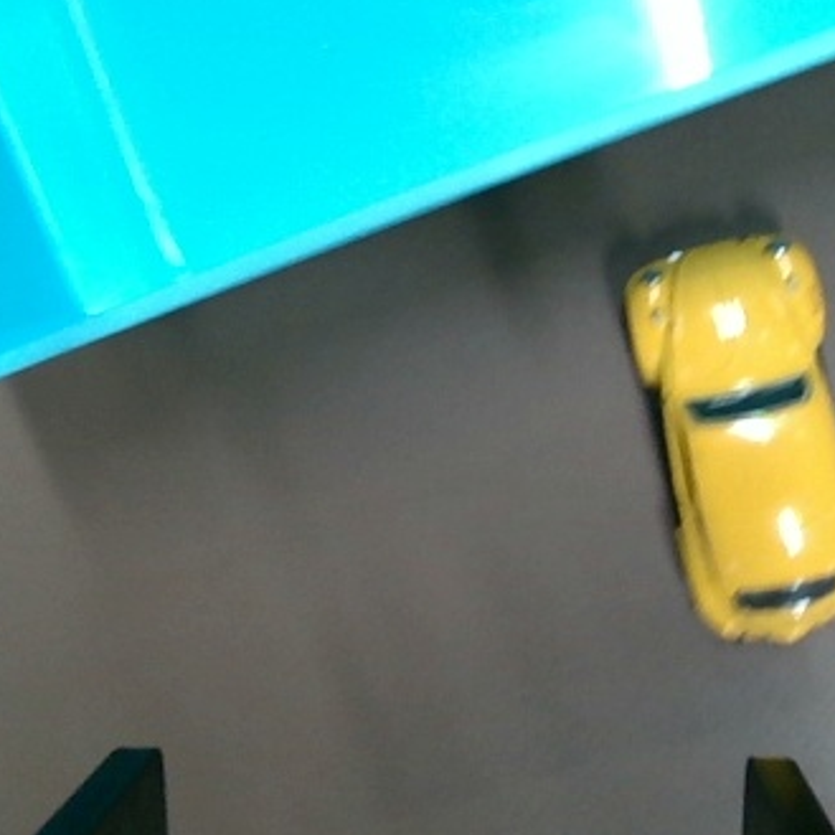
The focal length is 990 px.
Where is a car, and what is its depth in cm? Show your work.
Pixel: (755, 437)
Edge pixels: (713, 241), (785, 643)
Size in pixels = √((785 - 713)² + (643 - 241)²) = 408 px
Physical size ≈ 10.6 cm
Distance = focal length · physical size / size in pixels = 990 · 10.6 / 408 = 25.7 cm
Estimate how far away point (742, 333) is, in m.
0.24
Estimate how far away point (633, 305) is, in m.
0.25
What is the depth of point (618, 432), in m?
0.27
